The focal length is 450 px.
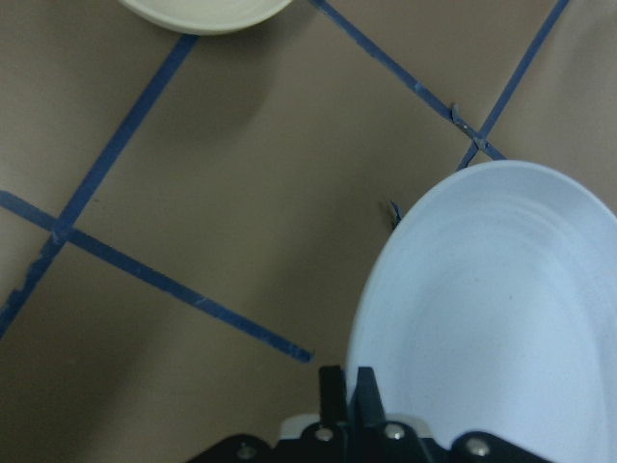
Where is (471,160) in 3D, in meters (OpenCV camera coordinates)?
(0.145, -0.066, 0.404)

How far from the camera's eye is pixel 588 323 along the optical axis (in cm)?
21.9

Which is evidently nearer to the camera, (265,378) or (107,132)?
(107,132)

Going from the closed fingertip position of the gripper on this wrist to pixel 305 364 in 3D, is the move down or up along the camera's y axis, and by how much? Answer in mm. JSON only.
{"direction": "down", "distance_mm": 49}

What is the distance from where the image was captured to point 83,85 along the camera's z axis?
293 millimetres

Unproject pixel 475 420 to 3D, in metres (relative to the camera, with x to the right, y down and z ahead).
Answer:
(0.074, 0.084, 0.200)

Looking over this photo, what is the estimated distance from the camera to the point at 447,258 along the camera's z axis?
0.204 meters

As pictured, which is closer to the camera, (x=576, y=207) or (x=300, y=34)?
(x=576, y=207)

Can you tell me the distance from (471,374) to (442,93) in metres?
0.264

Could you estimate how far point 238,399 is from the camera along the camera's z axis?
348 millimetres

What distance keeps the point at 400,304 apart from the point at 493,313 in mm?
46

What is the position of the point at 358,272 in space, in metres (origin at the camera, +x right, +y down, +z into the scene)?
(0.039, 0.033, 0.374)

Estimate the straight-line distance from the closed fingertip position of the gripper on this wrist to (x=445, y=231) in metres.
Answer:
0.086

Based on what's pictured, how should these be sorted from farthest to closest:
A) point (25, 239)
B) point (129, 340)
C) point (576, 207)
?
point (129, 340), point (25, 239), point (576, 207)

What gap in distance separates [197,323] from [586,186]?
15.83 inches

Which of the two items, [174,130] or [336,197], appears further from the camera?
[336,197]

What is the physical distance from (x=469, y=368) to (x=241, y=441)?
0.132m

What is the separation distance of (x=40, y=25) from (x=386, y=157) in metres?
0.261

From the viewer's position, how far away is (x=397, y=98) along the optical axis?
0.372 meters

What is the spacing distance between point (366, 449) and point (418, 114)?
31.9 centimetres

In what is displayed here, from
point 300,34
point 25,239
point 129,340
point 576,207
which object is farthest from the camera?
point 300,34

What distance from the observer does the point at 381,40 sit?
1.190 ft

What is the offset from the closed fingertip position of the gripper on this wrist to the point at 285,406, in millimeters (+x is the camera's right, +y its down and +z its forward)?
(-33, 83, 202)

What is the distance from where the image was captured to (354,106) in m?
0.360

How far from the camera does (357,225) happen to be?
1.214ft

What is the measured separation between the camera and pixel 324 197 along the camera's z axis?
358 millimetres

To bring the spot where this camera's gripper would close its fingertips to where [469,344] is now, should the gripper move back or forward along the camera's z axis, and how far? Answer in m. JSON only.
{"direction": "forward", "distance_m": 0.044}
